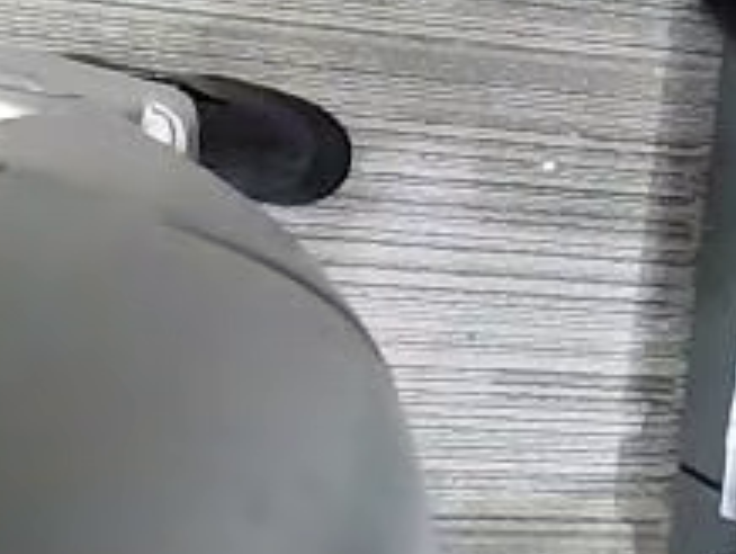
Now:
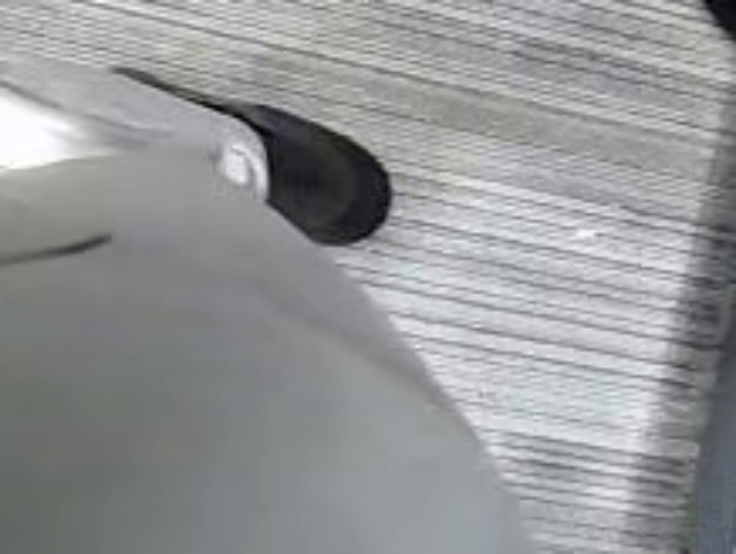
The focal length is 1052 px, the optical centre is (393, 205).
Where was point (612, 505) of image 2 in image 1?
[607, 427]
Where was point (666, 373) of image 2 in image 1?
[645, 294]
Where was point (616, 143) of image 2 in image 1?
[572, 72]
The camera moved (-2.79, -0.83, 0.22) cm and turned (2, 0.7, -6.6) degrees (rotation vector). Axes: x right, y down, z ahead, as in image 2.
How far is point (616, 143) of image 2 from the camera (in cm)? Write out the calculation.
Match in image 1: (572, 72)
Lens distortion: small
Corrected for the turn = (572, 72) rotated by (-2, -0.7, 6.6) degrees = (570, 130)
Shift in x = 570 - 616 = -46 px
Pixels from centre = 570 - 393 = 177 px
Depth = (focal length · move right - pixels from centre · move ahead) / shift = (1052 · (-2.79) - 177 · 0.22) / (-46) = (-2935.08 - 38.94) / (-46) = -2974.02 / (-46) = 64.7 cm
